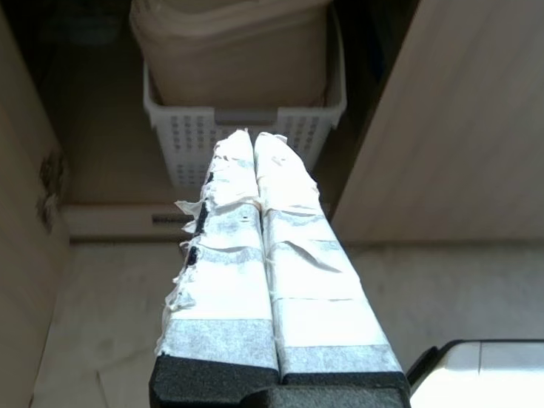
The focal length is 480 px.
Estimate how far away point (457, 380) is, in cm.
44.6
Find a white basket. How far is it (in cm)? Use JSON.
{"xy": [190, 127], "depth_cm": 63.5}
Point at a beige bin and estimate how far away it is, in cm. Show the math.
Pixel: (232, 0)
Edges: (131, 22), (326, 22)
Size in the image = 326 − 131 = 195 px
Real size ≈ 23.1 cm
Distance from the camera = focal length × real size / size in the image = 480 × 23.1 / 195 = 56.9 cm
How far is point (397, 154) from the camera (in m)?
0.570
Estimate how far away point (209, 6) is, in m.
0.527
